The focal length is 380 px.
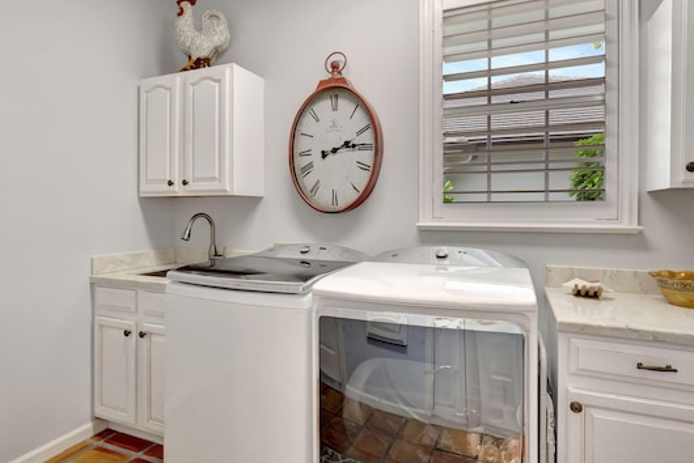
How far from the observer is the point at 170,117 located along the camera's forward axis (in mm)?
2294

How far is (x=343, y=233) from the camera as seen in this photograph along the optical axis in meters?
2.17

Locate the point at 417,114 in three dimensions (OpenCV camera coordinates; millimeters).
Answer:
(368, -615, 1972)

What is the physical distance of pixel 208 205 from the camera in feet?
8.48

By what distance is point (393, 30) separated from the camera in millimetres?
2007

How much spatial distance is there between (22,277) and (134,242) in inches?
23.9

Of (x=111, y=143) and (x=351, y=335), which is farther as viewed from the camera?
(x=111, y=143)

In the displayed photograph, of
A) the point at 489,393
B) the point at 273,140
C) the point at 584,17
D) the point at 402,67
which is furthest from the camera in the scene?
the point at 273,140

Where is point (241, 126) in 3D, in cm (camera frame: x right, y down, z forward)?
(-61, -61, 221)

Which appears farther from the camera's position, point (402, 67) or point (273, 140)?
point (273, 140)

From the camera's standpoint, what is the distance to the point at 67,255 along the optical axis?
208cm

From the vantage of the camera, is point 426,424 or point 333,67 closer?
point 426,424

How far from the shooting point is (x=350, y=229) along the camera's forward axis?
2.16 meters

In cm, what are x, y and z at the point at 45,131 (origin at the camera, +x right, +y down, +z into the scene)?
(-152, -51, 196)

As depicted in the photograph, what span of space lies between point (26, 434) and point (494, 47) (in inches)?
115

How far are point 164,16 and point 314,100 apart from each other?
1.32 metres

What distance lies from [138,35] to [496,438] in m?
2.82

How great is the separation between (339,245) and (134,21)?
1895 millimetres

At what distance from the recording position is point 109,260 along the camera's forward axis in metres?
2.29

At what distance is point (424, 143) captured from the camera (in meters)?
1.94

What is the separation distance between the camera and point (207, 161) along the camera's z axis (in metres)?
2.20

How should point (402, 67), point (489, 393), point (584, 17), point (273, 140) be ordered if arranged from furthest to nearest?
1. point (273, 140)
2. point (402, 67)
3. point (584, 17)
4. point (489, 393)

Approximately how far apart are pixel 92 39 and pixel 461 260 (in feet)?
7.64
